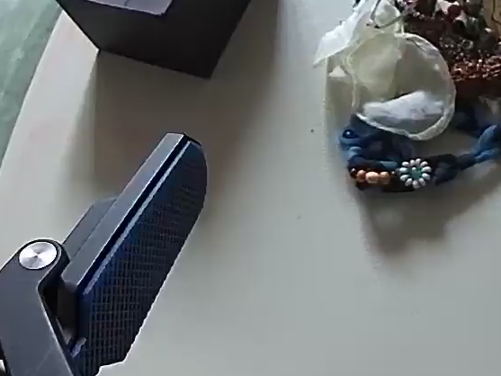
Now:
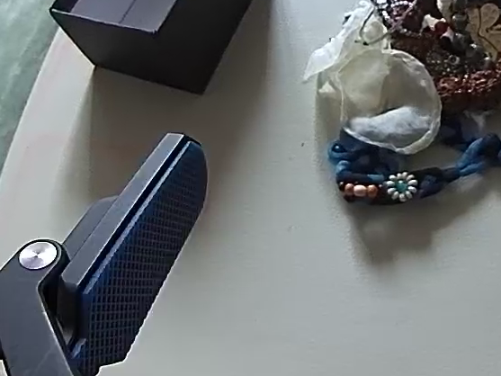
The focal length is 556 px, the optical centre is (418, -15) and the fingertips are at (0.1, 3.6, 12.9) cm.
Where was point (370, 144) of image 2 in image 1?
[383, 130]
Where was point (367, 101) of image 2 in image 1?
[379, 85]
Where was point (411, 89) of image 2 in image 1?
[424, 74]
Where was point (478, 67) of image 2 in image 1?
[492, 52]
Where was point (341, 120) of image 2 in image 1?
[353, 106]
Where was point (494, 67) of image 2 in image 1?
out of view
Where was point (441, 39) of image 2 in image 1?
[454, 23]
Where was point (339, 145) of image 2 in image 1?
[350, 131]
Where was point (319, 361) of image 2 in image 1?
[329, 352]
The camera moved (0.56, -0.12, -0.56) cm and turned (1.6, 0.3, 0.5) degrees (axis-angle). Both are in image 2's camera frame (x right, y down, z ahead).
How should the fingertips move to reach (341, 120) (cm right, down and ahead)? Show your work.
Match in image 1: (353, 106)
Lens distortion: small
Without the rotation = (353, 106) rotated by (-1.6, -0.3, -0.5) degrees = (351, 123)
Disparity in x = 351 − 341 = 10 px
Pixels from centre = 351 − 418 = -67 px
Depth = (focal length × move right − pixels from centre × move ahead) / disparity = (556 × 0.56 − (-67) × (-0.56)) / 10 = (311.36 − 37.52) / 10 = 273.84 / 10 = 27.4 cm
Right of the camera ≈ -3.9 cm
Down from the camera ≈ 6.9 cm
Offset = (right, down, depth) − fingertips = (-3.9, 6.9, 27.4) − (0.1, 3.6, 12.9) = (-4.0, 3.3, 14.5) cm
Between the fingers? no
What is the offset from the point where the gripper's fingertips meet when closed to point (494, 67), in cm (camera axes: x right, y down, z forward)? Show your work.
Match in image 1: out of view, so can't triangulate
Estimated depth ≈ 27.8 cm
Right of the camera = (x − centre x) × depth / focal length = (494 − 418) × 27.8 / 556 = 3.8 cm
Down from the camera = (y − centre y) × depth / focal length = (67 − (-15)) × 27.8 / 556 = 4.1 cm
Offset = (right, down, depth) − fingertips = (3.8, 4.1, 27.8) − (0.1, 3.6, 12.9) = (3.7, 0.5, 14.9) cm
Between the fingers? no
